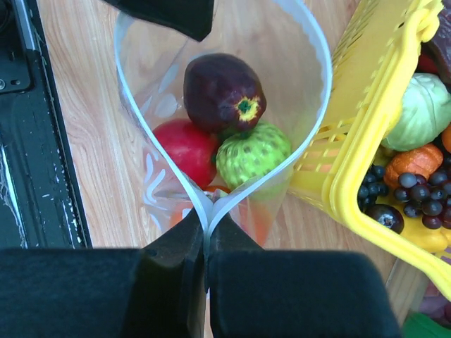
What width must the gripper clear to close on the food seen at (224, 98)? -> 7.1cm
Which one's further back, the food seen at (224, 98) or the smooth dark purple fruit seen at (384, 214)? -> the smooth dark purple fruit
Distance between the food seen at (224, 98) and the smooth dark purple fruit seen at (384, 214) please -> 28.9cm
